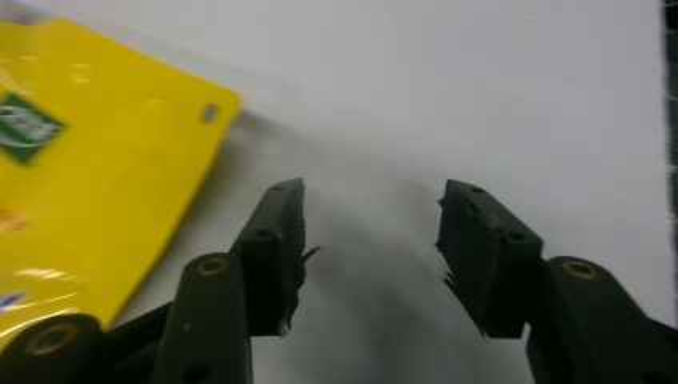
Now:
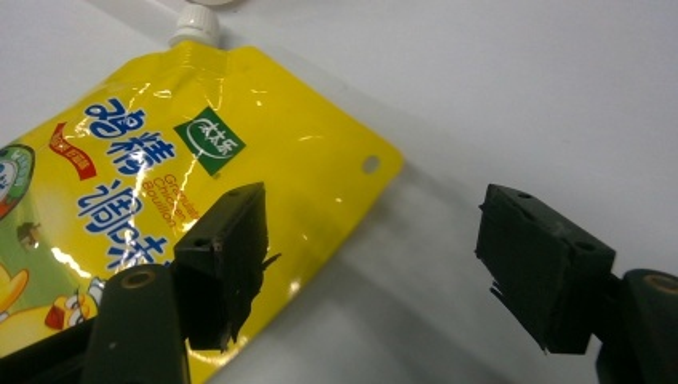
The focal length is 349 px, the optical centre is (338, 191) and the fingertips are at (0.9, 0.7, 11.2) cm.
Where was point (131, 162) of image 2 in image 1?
out of view
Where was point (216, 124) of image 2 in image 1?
[30, 109]
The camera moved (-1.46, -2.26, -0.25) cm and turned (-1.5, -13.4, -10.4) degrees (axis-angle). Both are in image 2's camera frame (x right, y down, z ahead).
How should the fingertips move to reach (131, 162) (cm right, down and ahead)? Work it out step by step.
Match in image 1: out of view, so can't triangulate
Estimated depth: about 14.2 cm
Right of the camera = (x - centre x) * depth / focal length = (131 - 338) * 14.2 / 349 = -8.4 cm
Down from the camera = (y - centre y) * depth / focal length = (162 - 191) * 14.2 / 349 = -1.2 cm
Offset = (right, down, depth) - fingertips = (-8.4, -1.2, 14.2) - (0.9, 0.7, 11.2) = (-9.3, -1.9, 3.0) cm
Between the fingers? no
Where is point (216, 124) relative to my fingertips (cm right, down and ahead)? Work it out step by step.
Match in image 1: (30, 109)
Lens distortion: small
Corrected for the turn = (30, 109) rotated by (1.5, 13.4, 10.4) degrees = (167, 72)
Shift in y = 72 - 124 = -52 px
Pixels from centre = 72 - 191 = -119 px
Depth = (focal length * move down - pixels from centre * move ahead) / shift = (349 * (-2.26) - (-119) * (-0.25)) / (-52) = (-788.74 - 29.75) / (-52) = -818.49 / (-52) = 15.7 cm
Right of the camera = (x - centre x) * depth / focal length = (216 - 338) * 15.7 / 349 = -5.5 cm
Down from the camera = (y - centre y) * depth / focal length = (124 - 191) * 15.7 / 349 = -3.0 cm
Offset = (right, down, depth) - fingertips = (-5.5, -3.0, 15.7) - (0.9, 0.7, 11.2) = (-6.4, -3.7, 4.5) cm
Between the fingers? no
